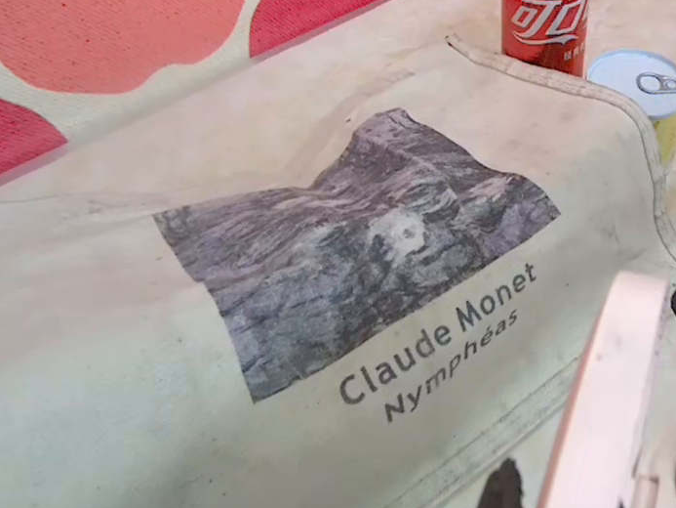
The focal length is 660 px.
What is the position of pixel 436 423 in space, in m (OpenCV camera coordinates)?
(0.048, 0.073, 0.325)

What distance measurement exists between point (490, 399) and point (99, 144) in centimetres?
34.9

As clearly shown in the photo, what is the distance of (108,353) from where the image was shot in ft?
0.981

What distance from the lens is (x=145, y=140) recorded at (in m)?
0.541

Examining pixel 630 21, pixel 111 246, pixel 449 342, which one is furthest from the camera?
pixel 630 21

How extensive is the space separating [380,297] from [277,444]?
0.224ft

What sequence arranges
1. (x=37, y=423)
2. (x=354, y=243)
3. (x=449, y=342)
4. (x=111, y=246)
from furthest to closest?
(x=111, y=246) > (x=354, y=243) > (x=449, y=342) > (x=37, y=423)

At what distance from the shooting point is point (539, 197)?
339mm

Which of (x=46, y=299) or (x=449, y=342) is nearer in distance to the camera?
(x=449, y=342)

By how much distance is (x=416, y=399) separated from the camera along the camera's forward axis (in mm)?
312

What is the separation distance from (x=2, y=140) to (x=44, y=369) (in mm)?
319

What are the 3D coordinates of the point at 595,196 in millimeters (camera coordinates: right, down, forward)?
(140, -27, 344)

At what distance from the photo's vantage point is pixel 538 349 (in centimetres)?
35.2

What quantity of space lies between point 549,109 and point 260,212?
18.2cm

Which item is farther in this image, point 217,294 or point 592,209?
point 592,209

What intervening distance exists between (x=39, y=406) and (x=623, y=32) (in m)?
0.503

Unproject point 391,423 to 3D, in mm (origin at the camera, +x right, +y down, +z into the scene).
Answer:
(27, 68, 310)

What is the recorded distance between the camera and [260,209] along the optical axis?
385mm

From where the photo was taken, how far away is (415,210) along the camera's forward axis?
34.0 cm

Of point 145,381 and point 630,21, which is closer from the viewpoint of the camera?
point 145,381

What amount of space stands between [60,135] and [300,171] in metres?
0.214

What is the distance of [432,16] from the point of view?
1.976 ft

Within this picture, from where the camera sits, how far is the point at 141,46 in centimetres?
57.6
